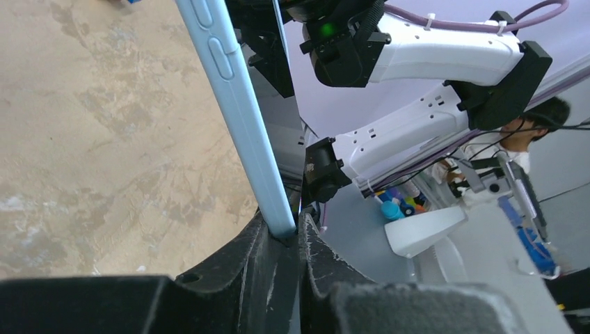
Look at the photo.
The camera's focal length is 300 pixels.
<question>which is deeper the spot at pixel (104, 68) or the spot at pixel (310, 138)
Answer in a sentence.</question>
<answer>In this photo, of the spot at pixel (104, 68) and the spot at pixel (310, 138), the more distant one is the spot at pixel (310, 138).</answer>
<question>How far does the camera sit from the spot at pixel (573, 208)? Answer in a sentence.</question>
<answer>Seen from the camera, the spot at pixel (573, 208) lies at a depth of 2.564 metres.</answer>
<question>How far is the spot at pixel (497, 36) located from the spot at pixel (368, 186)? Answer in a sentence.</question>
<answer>The spot at pixel (368, 186) lies at a distance from the spot at pixel (497, 36) of about 0.564 metres.</answer>
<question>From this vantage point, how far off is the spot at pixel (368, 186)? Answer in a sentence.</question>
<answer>The spot at pixel (368, 186) sits 0.862 metres from the camera.</answer>
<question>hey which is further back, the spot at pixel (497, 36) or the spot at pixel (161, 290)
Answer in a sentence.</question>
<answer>Between the spot at pixel (497, 36) and the spot at pixel (161, 290), the greater distance from the camera belongs to the spot at pixel (497, 36).</answer>
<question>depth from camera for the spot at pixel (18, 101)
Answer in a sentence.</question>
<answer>The distance between the camera and the spot at pixel (18, 101) comes out to 0.319 metres.</answer>
